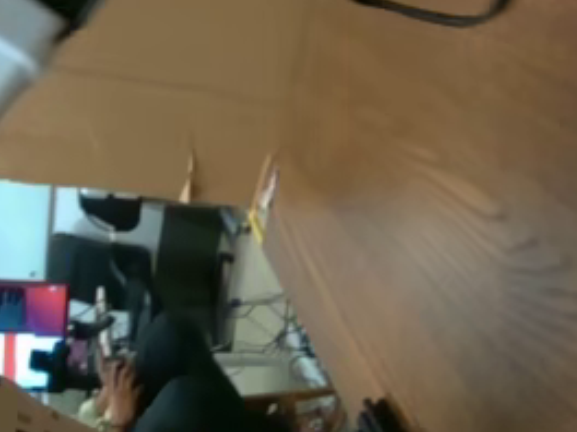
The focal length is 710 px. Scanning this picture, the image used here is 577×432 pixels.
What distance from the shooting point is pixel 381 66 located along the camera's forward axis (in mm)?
677

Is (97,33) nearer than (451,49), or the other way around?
(451,49)

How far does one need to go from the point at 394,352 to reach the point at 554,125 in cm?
23.4

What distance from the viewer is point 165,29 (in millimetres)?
866

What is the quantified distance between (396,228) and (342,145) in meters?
0.16

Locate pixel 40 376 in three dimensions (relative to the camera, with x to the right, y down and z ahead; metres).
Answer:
(-1.237, 0.800, 3.381)

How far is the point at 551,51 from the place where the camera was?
459mm

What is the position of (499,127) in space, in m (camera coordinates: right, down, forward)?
(0.139, -0.058, 0.499)

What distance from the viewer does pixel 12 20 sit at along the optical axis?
195mm

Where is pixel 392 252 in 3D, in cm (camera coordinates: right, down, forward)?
(8.6, 3.2, 62.0)

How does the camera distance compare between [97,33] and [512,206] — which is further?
[97,33]

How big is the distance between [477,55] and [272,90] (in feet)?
1.37

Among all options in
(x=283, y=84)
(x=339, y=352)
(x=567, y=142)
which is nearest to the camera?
(x=567, y=142)

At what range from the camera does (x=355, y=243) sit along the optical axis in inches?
27.24

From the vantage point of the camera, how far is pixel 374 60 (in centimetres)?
69.3

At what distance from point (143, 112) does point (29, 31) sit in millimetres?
710

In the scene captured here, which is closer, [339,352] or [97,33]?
[339,352]

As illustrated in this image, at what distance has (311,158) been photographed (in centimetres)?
82.1

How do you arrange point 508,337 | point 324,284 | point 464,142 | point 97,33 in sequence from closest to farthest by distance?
1. point 508,337
2. point 464,142
3. point 324,284
4. point 97,33

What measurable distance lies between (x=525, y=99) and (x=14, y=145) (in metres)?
0.63

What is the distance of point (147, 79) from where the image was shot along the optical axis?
88.2 centimetres

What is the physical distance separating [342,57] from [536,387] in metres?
0.44

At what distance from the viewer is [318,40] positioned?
83.7 cm
